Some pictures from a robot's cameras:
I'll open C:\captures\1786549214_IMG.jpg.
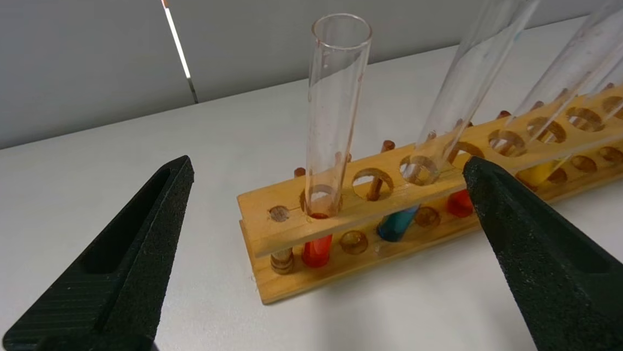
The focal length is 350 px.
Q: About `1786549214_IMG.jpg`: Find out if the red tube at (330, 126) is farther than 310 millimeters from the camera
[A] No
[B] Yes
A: A
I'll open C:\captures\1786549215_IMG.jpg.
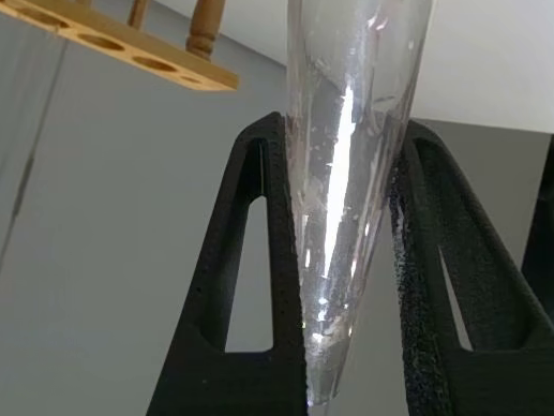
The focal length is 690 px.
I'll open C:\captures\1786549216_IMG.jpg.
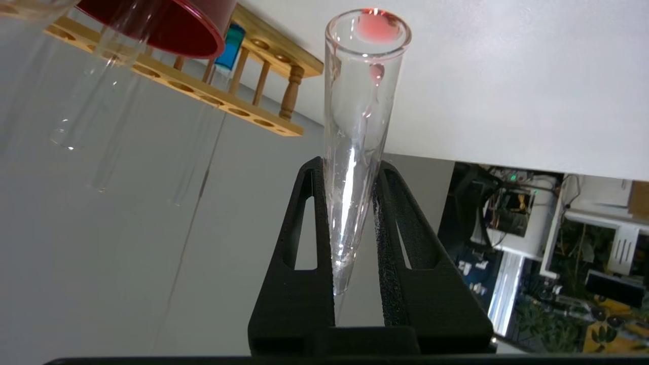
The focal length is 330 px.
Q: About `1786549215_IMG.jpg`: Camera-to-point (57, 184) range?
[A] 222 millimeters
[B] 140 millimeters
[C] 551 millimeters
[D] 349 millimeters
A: C
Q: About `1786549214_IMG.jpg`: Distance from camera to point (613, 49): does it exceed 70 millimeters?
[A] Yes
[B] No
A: A
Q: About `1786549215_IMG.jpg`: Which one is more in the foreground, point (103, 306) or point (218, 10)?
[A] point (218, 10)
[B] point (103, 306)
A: A
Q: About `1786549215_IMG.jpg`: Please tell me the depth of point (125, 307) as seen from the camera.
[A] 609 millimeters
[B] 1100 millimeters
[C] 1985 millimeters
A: A
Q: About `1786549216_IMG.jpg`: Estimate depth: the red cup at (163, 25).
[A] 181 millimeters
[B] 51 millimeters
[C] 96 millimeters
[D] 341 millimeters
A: A
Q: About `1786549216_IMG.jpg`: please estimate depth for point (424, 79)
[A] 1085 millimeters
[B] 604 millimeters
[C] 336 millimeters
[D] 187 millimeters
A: C
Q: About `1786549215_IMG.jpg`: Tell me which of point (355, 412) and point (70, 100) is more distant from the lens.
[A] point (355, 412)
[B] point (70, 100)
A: A
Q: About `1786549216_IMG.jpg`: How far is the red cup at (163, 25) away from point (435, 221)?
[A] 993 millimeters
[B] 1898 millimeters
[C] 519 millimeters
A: A
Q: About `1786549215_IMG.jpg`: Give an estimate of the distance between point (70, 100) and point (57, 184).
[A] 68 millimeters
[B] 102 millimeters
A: A
